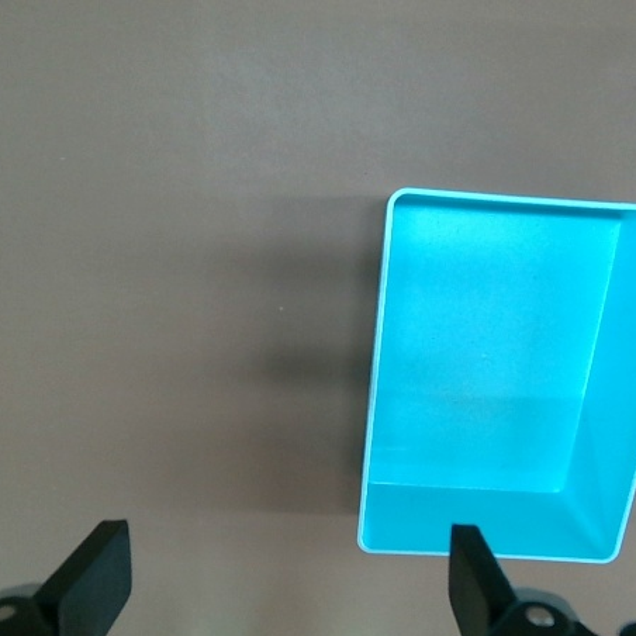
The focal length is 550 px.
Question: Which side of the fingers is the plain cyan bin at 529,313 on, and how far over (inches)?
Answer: Right: 8.2 in.

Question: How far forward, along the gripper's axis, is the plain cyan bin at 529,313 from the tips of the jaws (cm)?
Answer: 37.1 cm.

